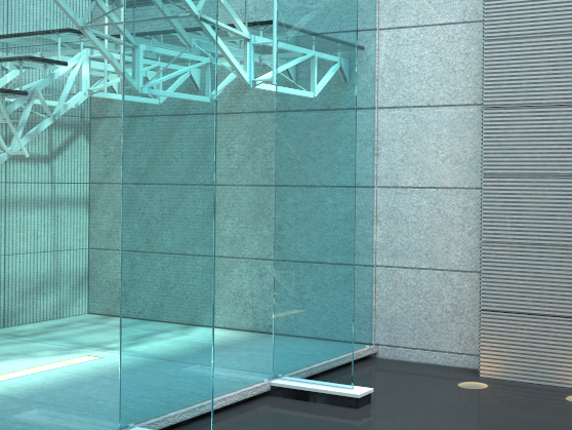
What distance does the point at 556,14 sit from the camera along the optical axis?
3.95 meters

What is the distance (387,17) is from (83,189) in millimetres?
2245

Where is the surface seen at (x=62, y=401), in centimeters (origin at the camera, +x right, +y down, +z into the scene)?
(-69, 57, 284)

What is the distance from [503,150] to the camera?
4.09 meters

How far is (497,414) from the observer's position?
353 cm

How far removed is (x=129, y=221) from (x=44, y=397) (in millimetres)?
617

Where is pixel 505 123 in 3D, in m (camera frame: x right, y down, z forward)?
(1.00, -0.41, 4.08)

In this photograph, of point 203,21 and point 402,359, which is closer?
point 203,21

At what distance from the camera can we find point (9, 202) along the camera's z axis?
2.64m

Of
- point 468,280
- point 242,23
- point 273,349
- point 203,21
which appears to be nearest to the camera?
point 203,21

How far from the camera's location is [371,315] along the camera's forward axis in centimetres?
465

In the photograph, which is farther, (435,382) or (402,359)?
(402,359)

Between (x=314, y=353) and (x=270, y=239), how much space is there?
0.50m

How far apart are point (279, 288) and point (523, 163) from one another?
1.24m

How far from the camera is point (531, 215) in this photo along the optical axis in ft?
13.3

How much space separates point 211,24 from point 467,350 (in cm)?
230

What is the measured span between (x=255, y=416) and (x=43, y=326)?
104 cm

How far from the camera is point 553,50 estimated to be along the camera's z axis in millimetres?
3955

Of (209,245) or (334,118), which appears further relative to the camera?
(334,118)

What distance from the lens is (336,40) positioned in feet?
12.0

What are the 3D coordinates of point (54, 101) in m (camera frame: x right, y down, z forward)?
(-0.70, -0.35, 2.77)

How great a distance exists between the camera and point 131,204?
3.02 meters

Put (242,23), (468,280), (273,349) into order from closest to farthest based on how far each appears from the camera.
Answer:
(242,23)
(273,349)
(468,280)
